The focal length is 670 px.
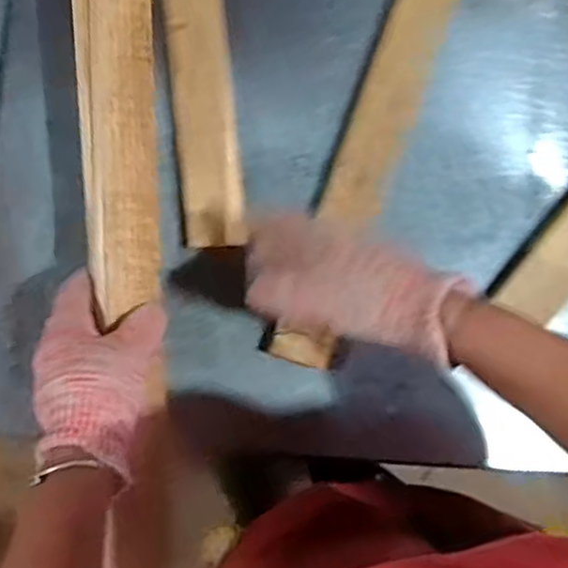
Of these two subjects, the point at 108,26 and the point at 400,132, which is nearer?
the point at 108,26

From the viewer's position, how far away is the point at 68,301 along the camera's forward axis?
1.634ft

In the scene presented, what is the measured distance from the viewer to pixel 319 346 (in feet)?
1.958

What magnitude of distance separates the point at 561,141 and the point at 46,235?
47.9 cm

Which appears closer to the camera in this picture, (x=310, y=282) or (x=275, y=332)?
(x=310, y=282)

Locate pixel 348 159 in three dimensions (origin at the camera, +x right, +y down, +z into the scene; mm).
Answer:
(56, -113, 609)

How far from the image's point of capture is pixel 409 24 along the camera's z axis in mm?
616

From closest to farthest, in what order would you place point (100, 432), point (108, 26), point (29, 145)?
point (100, 432) → point (108, 26) → point (29, 145)

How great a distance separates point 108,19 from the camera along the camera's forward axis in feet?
1.651

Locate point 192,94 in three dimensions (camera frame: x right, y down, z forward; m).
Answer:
(-0.082, -0.171, 0.589)

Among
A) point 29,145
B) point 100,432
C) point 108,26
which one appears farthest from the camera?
point 29,145

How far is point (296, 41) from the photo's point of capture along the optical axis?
24.18 inches

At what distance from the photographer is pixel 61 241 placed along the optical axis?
0.590m

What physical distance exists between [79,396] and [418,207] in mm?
343

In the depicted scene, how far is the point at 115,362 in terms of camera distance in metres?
0.455

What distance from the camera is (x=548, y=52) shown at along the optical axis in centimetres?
66.2

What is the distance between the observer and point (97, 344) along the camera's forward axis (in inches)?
18.15

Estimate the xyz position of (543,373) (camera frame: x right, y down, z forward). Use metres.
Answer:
(0.147, 0.049, 0.429)

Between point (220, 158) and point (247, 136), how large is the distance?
32 millimetres

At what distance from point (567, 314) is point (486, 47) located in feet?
0.834

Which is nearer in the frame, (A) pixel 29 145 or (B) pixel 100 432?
(B) pixel 100 432

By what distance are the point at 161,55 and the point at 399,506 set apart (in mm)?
498

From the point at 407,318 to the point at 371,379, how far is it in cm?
17.8
